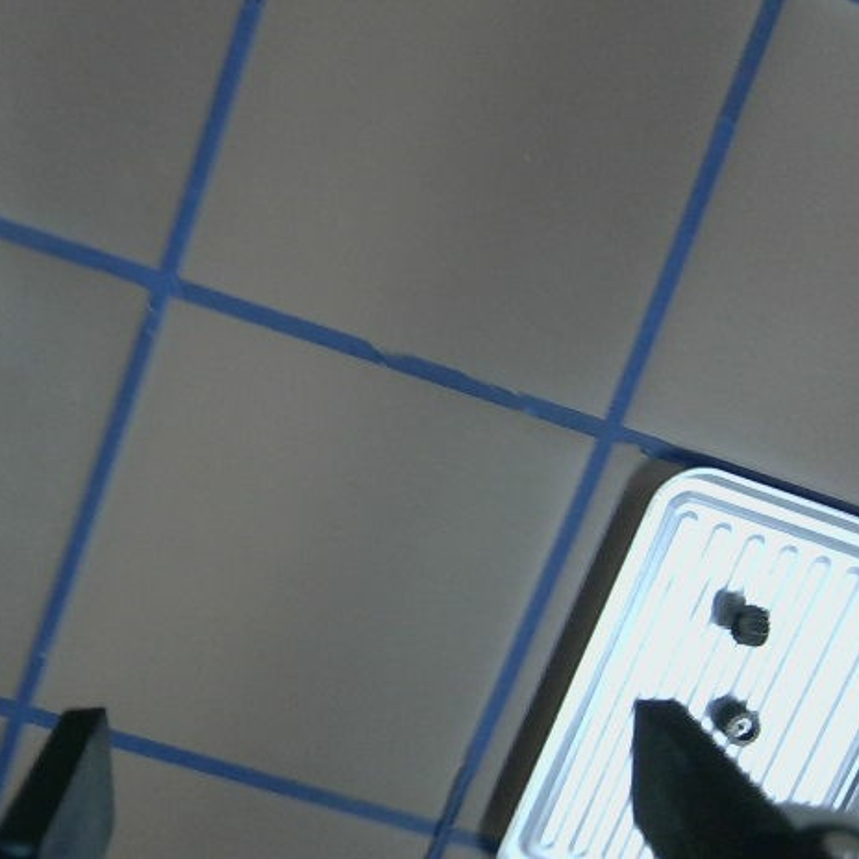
Measured from the fingertips, the silver ribbed tray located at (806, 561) is 40cm away.
